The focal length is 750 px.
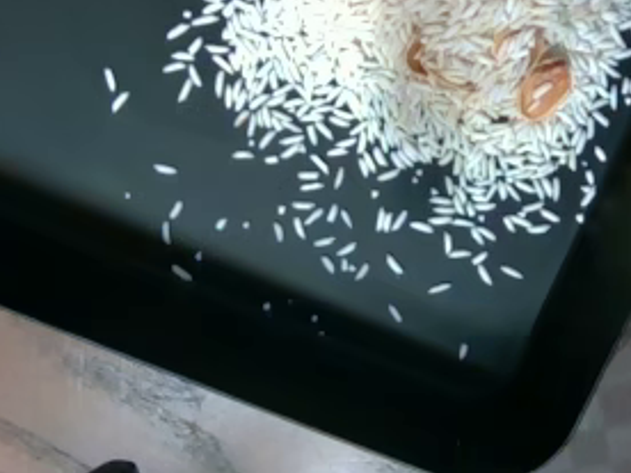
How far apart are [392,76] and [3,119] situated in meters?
0.11

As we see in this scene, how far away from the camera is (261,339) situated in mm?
217

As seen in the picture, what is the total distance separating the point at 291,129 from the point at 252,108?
0.01m

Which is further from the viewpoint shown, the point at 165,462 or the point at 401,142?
the point at 165,462

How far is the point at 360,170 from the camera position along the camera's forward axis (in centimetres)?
21.3

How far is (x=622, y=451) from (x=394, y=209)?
10.5 centimetres

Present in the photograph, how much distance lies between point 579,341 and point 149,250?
12.6 cm

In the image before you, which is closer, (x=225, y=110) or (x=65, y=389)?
(x=225, y=110)

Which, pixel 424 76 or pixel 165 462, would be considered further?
pixel 165 462

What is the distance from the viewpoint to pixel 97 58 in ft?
0.71

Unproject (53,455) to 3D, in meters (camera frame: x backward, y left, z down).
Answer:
(-0.248, 0.081, 0.069)

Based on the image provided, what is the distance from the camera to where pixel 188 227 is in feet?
0.73

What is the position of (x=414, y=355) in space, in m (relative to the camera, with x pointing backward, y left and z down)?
(-0.222, -0.030, 0.036)

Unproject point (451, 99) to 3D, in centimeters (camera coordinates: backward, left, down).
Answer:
(-20.3, -3.8, -3.8)

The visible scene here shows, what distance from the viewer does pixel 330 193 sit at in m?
0.21

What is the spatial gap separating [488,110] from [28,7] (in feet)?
0.42

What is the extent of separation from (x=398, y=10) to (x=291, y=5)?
0.097ft

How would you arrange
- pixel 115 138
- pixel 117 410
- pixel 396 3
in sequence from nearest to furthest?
pixel 396 3
pixel 115 138
pixel 117 410

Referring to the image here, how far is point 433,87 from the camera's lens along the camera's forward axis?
203mm

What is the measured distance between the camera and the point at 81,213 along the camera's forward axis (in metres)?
0.23

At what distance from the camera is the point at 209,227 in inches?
8.74

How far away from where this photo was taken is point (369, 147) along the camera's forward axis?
211 millimetres

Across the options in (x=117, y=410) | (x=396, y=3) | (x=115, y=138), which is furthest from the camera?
(x=117, y=410)
